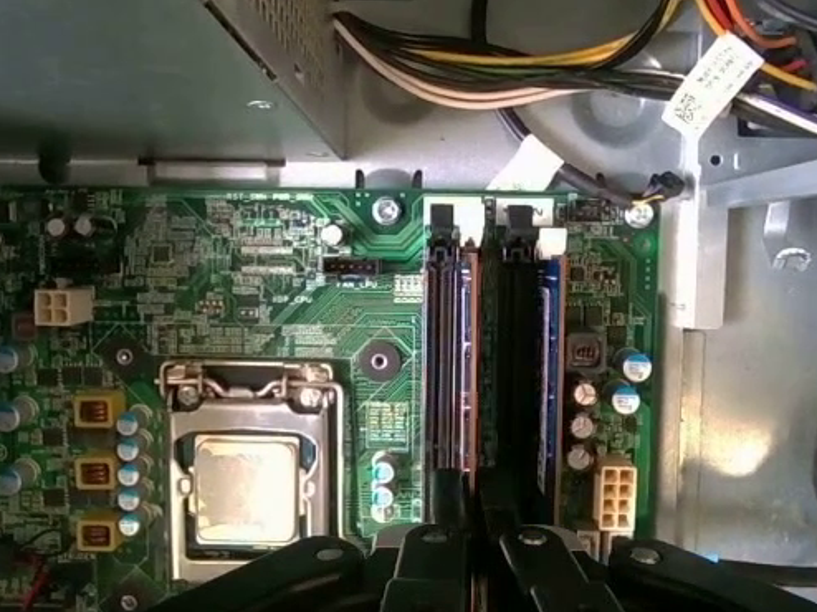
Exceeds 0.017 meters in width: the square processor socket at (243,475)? yes
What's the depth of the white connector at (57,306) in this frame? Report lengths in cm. It's 17.8 centimeters away.
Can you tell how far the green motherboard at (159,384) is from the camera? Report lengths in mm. The green motherboard at (159,384) sits about 188 millimeters away.
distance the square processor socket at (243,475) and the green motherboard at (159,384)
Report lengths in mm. About 36 millimeters.
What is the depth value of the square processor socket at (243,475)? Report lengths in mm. 189 millimeters.
